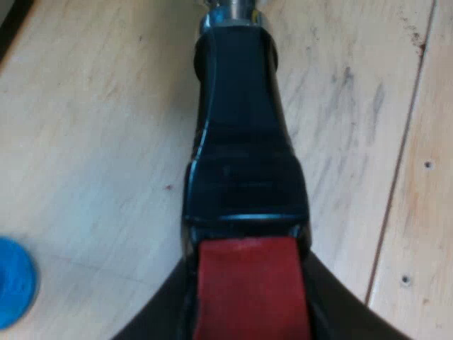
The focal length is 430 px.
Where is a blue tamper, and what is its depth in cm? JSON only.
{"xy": [14, 280], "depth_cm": 21.4}
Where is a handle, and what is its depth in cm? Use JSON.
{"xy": [241, 142], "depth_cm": 9.7}
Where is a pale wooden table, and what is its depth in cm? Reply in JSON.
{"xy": [93, 106], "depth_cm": 26.4}
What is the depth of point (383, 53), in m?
0.28
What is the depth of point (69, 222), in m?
0.24
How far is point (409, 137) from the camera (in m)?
0.26
